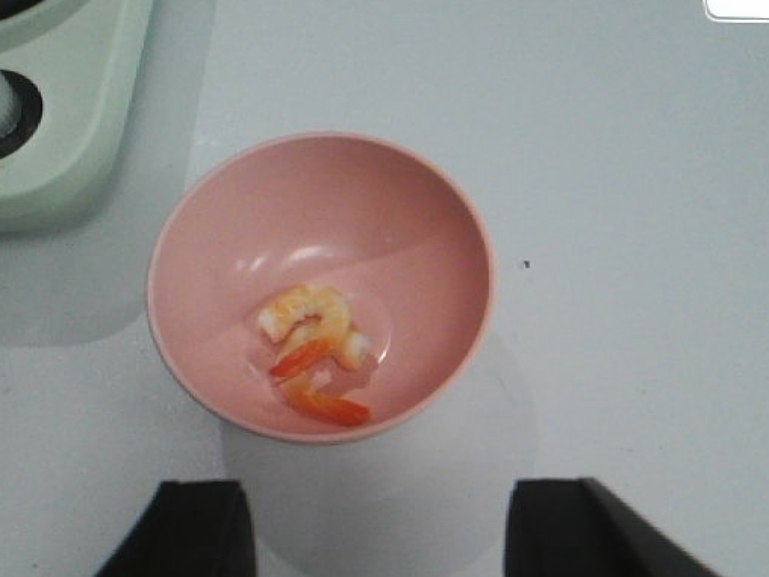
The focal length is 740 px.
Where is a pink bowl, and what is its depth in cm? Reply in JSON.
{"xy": [347, 212], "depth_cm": 33.5}
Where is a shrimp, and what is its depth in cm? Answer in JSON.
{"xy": [308, 300], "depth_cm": 33.0}
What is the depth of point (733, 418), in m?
0.321
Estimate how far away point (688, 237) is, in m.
0.357
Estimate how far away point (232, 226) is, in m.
0.321
